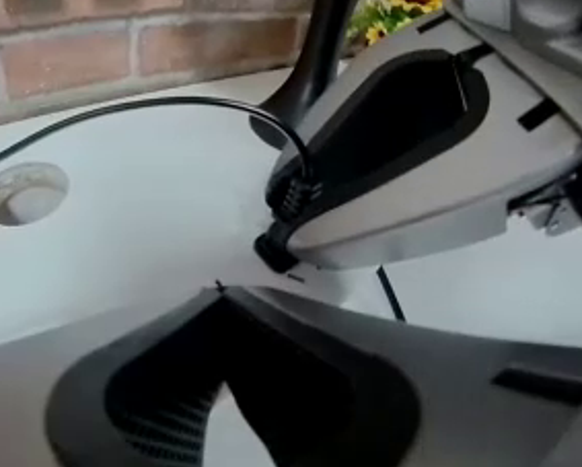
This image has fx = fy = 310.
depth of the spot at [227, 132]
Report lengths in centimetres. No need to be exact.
That's 25 cm.
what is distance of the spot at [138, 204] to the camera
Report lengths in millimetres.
About 173 mm.
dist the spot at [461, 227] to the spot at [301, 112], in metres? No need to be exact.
About 0.19 m apart.
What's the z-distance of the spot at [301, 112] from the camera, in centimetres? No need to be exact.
The camera is 25 cm from the spot at [301, 112].
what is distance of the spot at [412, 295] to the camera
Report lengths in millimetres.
I'd say 186 mm.
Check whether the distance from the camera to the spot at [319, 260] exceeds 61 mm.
yes
